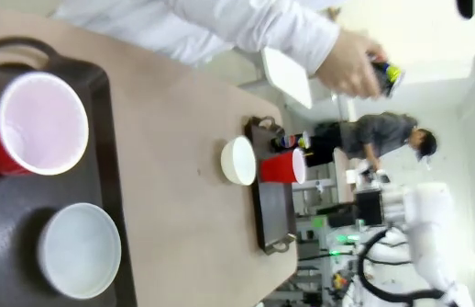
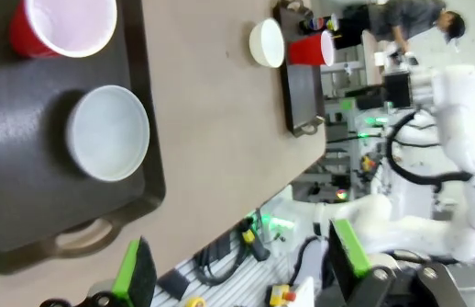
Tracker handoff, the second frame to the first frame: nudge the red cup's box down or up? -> Down.
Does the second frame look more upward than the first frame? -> No.
